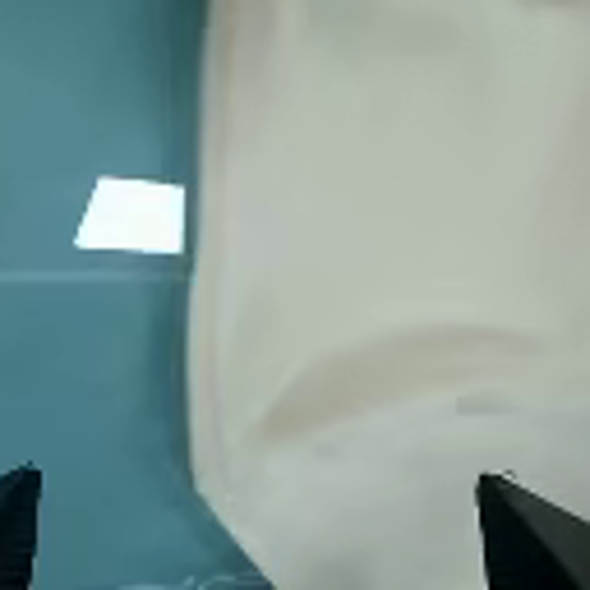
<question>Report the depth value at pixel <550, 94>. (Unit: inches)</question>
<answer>It's 10.0 inches away.</answer>
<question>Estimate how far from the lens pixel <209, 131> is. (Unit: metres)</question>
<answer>Depth: 0.220 metres.</answer>
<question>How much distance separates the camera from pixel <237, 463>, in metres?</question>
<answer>The depth is 0.293 metres.</answer>
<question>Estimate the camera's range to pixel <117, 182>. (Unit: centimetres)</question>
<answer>Pixel <117, 182> sits about 21.9 centimetres away.</answer>
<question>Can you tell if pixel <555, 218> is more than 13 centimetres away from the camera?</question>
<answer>yes</answer>
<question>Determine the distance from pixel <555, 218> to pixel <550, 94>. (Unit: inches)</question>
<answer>Just about 1.6 inches.</answer>
